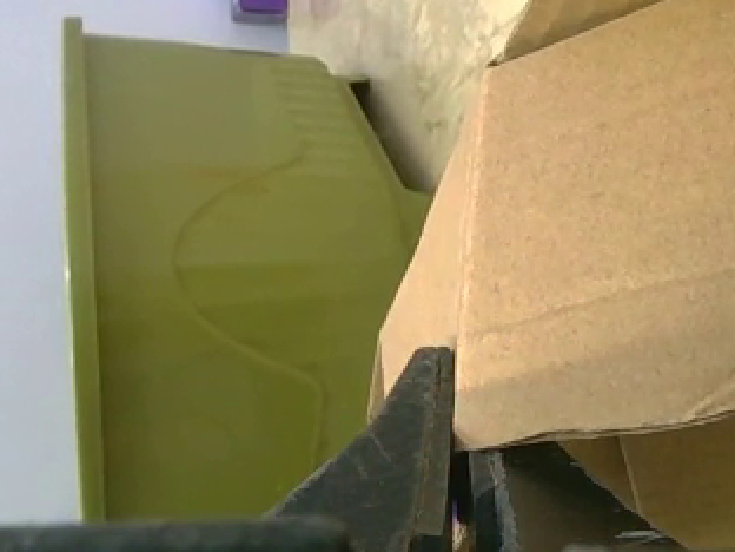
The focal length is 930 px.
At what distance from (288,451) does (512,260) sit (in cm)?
33.7

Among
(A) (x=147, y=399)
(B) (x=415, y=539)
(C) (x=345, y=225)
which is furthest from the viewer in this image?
(C) (x=345, y=225)

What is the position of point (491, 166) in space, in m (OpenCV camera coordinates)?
(0.016, -0.014, 0.118)

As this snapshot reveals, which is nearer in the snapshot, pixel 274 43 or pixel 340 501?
pixel 340 501

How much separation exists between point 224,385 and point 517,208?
0.307 metres

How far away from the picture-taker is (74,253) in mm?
368

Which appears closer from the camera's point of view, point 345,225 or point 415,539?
point 415,539

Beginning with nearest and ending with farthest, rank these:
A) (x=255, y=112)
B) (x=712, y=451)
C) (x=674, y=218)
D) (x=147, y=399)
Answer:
(x=674, y=218), (x=712, y=451), (x=147, y=399), (x=255, y=112)

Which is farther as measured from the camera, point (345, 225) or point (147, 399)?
point (345, 225)

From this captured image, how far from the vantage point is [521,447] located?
101 millimetres

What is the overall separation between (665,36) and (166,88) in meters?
0.387

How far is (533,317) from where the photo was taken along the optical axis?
105 millimetres

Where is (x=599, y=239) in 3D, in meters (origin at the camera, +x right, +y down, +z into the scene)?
(0.026, -0.004, 0.103)

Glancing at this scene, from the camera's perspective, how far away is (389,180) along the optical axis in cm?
45.4

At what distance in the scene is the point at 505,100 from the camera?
120mm

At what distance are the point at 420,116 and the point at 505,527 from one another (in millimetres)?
410

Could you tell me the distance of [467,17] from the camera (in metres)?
0.411

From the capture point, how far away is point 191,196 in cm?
40.5

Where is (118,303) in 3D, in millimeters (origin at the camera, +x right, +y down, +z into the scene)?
(-96, 10, 375)

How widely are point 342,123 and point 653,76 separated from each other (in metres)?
0.386

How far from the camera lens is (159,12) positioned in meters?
0.791

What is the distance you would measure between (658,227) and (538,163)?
0.065ft

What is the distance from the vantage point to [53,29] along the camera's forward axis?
0.767 m
